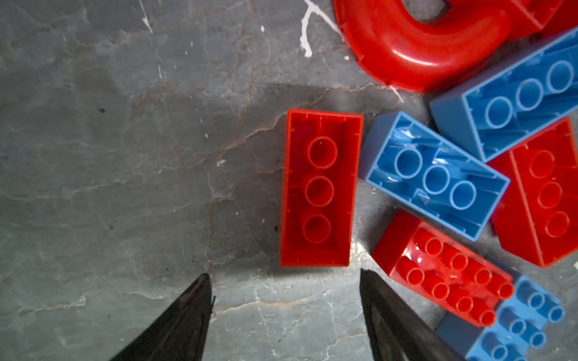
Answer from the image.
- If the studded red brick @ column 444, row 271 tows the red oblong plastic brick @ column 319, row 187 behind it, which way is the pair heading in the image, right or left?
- Right
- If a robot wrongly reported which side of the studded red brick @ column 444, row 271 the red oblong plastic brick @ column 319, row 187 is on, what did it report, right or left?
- Right
